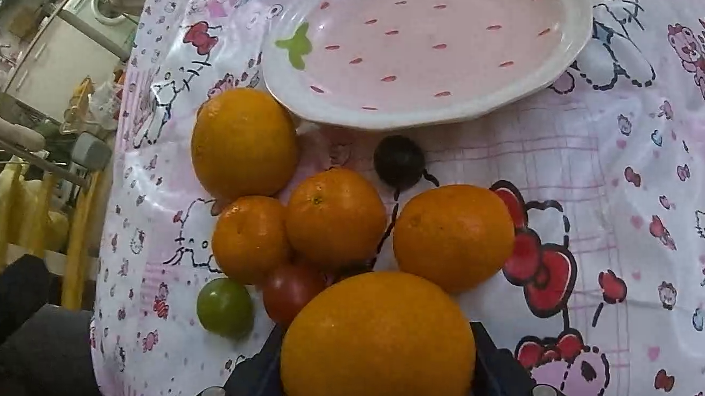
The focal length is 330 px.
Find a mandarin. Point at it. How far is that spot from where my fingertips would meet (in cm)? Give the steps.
Where the fingertips would meet: at (381, 337), depth ~ 12.9 cm
Mandarin: at (454, 237), depth ~ 10.9 cm
Ahead = object depth - fingertip depth = 10.9 - 12.9 = -2.0 cm
Right of the fingertips ~ 2.4 cm
Down from the fingertips ~ -4.0 cm
Straight-line distance = sqrt(ahead**2 + right**2 + down**2) = sqrt((-2.0)**2 + 2.4**2 + (-4.0)**2) = 5.1 cm
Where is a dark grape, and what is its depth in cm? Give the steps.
Position in the image: (399, 158)
Opposite edges: (379, 141), (418, 182)
Size in pixels = sqrt((418 - 379)**2 + (182 - 141)**2) = 57 px
Actual size ~ 2.7 cm
Distance from the camera = focal length * actual size / size in pixels = 330 * 2.7 / 57 = 15.6 cm
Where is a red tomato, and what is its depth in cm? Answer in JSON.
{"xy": [291, 291], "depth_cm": 13.3}
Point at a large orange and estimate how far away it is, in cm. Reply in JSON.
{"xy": [244, 145], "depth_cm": 14.1}
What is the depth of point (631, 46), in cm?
11.8
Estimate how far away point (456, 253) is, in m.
0.109
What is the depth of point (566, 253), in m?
0.115
